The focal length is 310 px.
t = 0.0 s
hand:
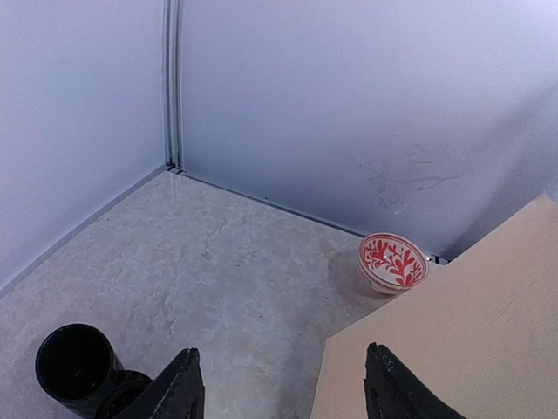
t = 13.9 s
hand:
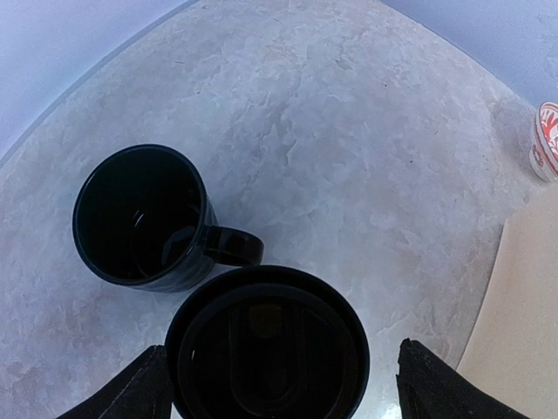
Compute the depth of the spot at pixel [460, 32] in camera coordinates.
396 millimetres
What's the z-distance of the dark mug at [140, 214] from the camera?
225 millimetres
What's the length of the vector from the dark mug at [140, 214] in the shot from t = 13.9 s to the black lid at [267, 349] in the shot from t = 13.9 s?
161 millimetres
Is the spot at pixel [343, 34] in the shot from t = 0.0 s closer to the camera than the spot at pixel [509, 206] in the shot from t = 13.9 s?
nope
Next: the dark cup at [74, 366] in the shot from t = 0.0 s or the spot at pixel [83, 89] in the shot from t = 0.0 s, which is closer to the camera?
the dark cup at [74, 366] in the shot from t = 0.0 s
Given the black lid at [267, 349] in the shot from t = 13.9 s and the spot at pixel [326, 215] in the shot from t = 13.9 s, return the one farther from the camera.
the spot at pixel [326, 215] in the shot from t = 13.9 s
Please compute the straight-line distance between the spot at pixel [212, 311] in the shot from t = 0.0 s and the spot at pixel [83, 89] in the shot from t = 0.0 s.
422 millimetres
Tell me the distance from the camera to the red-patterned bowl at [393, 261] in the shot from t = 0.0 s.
492 millimetres
